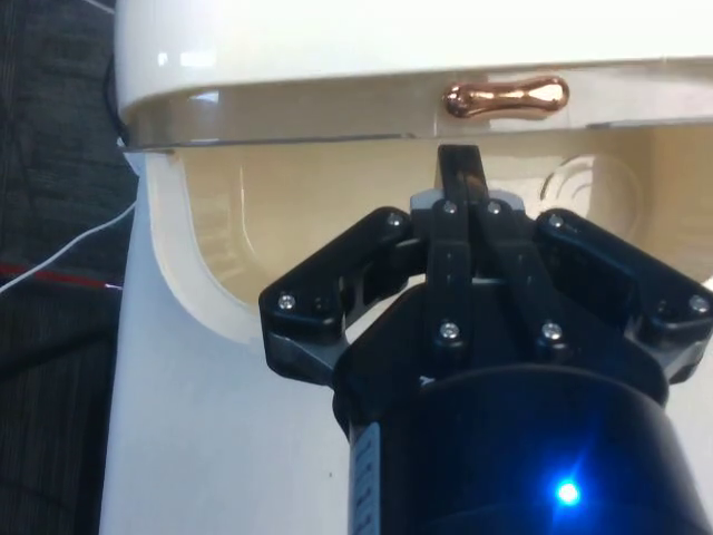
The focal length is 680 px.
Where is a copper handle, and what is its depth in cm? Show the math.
Position in the image: (508, 98)
Edges: (442, 100), (568, 93)
Apparent size = √((568 - 442)² + (100 - 93)²) = 126 px
Real size ≈ 4.6 cm
Depth = focal length × real size / apparent size = 680 × 4.6 / 126 = 24.8 cm
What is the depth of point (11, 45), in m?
1.364
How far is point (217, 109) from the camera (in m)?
0.257
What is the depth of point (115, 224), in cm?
137.2
